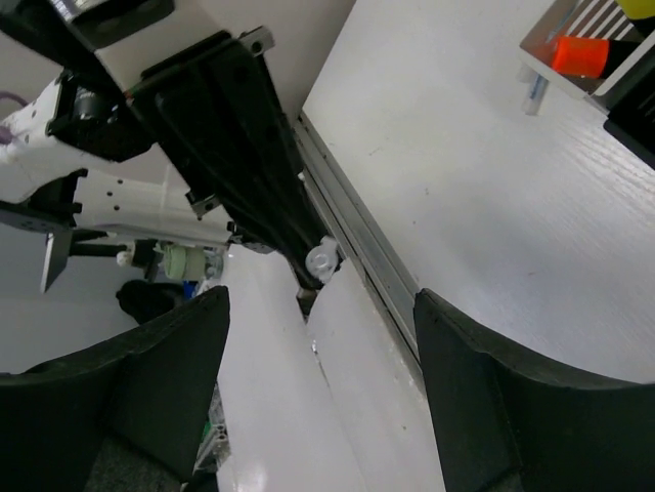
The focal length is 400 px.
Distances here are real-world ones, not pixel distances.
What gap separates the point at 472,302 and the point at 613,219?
14.8 centimetres

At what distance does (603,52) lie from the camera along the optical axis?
0.28 m

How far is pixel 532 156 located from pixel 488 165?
4.8 cm

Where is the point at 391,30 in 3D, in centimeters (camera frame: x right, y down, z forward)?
(8.1, -31.4, 59.0)

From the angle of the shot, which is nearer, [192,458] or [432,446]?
[192,458]

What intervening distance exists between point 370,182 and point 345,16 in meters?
0.37

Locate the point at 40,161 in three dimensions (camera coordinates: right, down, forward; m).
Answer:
(-0.261, -0.072, 0.350)

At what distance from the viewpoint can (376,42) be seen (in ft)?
2.02

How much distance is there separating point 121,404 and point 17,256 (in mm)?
3294

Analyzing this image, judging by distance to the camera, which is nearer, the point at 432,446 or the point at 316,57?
the point at 432,446

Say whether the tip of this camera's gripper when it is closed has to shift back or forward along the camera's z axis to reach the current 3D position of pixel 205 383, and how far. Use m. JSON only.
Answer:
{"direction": "back", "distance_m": 0.029}

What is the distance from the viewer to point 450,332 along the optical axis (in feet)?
0.32

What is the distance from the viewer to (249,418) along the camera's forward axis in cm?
76.1

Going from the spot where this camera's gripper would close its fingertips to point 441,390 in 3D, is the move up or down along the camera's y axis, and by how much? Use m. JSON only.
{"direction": "down", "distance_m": 0.021}

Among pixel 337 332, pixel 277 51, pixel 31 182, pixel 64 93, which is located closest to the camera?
pixel 64 93

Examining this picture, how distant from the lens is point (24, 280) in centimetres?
267.2

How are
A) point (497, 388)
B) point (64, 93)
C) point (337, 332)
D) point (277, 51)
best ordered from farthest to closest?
point (277, 51), point (337, 332), point (64, 93), point (497, 388)

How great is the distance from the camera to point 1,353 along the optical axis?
2534 mm

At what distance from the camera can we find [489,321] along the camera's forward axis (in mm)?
391

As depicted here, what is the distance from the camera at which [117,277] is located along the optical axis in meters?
3.05

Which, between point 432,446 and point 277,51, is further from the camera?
point 277,51

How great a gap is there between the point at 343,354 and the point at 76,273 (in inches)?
120.06

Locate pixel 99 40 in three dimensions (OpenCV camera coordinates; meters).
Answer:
(-0.099, -0.085, 0.166)

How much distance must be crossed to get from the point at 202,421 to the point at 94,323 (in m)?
3.27

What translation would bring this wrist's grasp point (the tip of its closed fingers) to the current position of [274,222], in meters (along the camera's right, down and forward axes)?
(-0.027, -0.030, 0.066)

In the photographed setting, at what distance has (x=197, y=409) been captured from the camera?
114 mm

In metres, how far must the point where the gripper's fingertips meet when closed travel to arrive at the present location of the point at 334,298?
0.45
